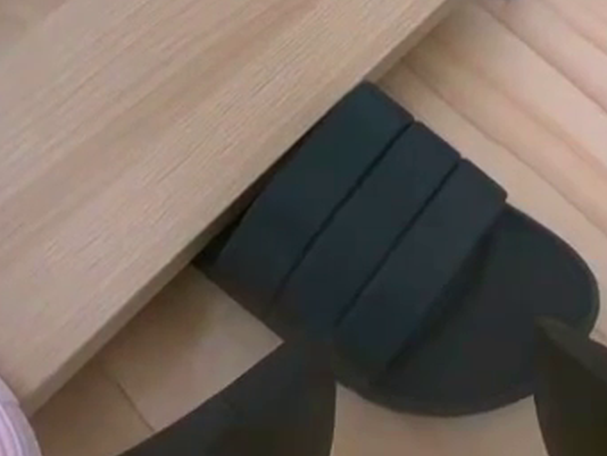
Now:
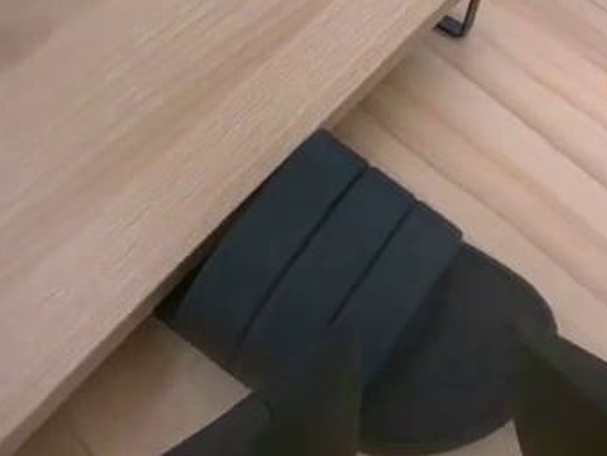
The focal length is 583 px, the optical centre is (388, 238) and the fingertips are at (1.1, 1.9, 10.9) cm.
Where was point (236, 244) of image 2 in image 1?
[278, 193]
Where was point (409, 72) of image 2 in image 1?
[455, 27]
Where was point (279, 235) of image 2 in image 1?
[321, 187]
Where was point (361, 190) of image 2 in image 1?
[405, 145]
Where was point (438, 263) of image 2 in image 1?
[481, 223]
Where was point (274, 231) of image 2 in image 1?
[316, 183]
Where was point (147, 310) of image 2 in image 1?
[183, 261]
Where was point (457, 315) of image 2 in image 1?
[498, 277]
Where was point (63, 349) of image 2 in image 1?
[100, 297]
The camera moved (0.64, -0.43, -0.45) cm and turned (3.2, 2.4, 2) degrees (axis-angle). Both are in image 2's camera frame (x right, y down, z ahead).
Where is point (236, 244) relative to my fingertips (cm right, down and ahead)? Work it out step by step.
In image 1: (278, 193)
Lens distortion: small
With the camera's turn undone = (278, 193) rotated by (-3.2, -2.4, -2) degrees = (252, 230)
Shift in x = 252 - 236 = 16 px
Pixels from centre = 252 - 388 = -136 px
Depth = (focal length * move right - pixels from centre * move ahead) / shift = (583 * 0.64 - (-136) * (-0.45)) / 16 = (373.12 - 61.2) / 16 = 311.92 / 16 = 19.5 cm
Right of the camera = (x - centre x) * depth / focal length = (236 - 388) * 19.5 / 583 = -5.1 cm
Down from the camera = (y - centre y) * depth / focal length = (244 - 238) * 19.5 / 583 = 0.2 cm
Offset = (right, down, depth) - fingertips = (-5.1, 0.2, 19.5) - (1.1, 1.9, 10.9) = (-6.2, -1.7, 8.6) cm
Between the fingers? no
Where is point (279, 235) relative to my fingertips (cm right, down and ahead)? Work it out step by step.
In image 1: (321, 187)
Lens distortion: small
With the camera's turn undone = (321, 187) rotated by (-3.2, -2.4, -2) degrees = (295, 222)
Shift in x = 295 - 279 = 16 px
Pixels from centre = 295 - 388 = -93 px
Depth = (focal length * move right - pixels from centre * move ahead) / shift = (583 * 0.64 - (-93) * (-0.45)) / 16 = (373.12 - 41.85) / 16 = 331.27 / 16 = 20.7 cm
Right of the camera = (x - centre x) * depth / focal length = (279 - 388) * 20.7 / 583 = -3.9 cm
Down from the camera = (y - centre y) * depth / focal length = (235 - 238) * 20.7 / 583 = -0.1 cm
Offset = (right, down, depth) - fingertips = (-3.9, -0.1, 20.7) - (1.1, 1.9, 10.9) = (-5.0, -2.0, 9.8) cm
Between the fingers? no
